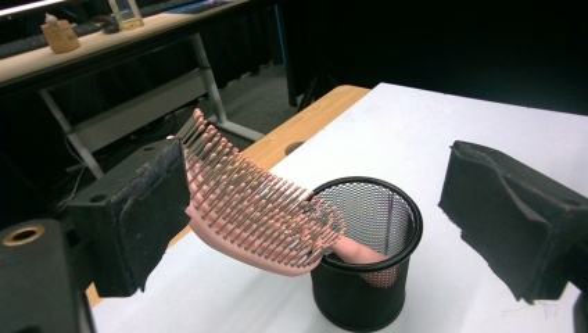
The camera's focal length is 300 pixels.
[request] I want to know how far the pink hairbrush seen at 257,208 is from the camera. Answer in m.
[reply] approx. 0.160 m
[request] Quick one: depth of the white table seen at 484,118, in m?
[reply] approx. 0.466 m
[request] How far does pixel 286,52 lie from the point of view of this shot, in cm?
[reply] approx. 145.8 cm
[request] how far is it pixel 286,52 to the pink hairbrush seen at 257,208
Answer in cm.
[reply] approx. 142.1 cm
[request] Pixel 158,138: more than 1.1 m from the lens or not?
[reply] yes
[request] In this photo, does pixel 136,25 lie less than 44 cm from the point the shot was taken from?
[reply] no
